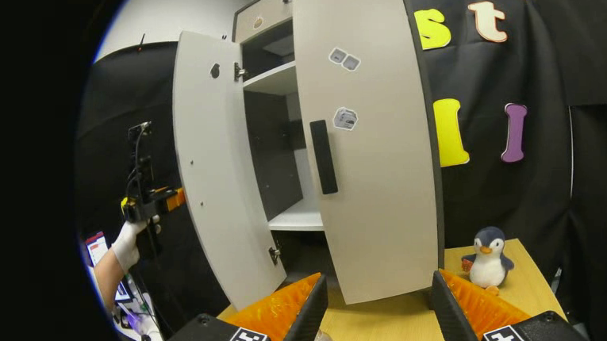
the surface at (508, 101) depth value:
65.4 centimetres
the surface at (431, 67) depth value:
78.2 centimetres
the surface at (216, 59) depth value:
52.9 centimetres
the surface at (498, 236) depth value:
45.0 centimetres
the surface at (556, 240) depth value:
57.0 centimetres
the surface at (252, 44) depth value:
62.5 centimetres
